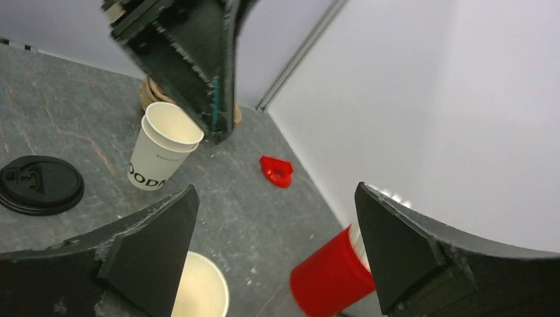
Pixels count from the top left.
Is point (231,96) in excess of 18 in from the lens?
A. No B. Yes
A. No
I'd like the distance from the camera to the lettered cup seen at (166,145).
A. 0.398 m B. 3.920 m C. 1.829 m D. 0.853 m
A. 0.398 m
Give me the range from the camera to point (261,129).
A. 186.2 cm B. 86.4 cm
B. 86.4 cm
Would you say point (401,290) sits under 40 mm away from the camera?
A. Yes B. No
B. No
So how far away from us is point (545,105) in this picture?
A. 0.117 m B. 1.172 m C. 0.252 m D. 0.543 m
D. 0.543 m
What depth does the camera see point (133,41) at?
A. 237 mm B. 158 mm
B. 158 mm
